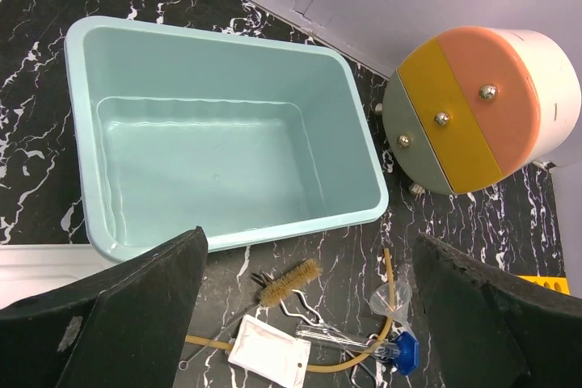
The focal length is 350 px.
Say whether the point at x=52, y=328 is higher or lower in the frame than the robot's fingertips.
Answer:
lower
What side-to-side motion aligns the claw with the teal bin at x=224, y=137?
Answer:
116 mm left
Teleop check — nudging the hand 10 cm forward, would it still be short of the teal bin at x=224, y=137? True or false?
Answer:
true
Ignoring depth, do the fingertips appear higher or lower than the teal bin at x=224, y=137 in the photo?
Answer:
lower
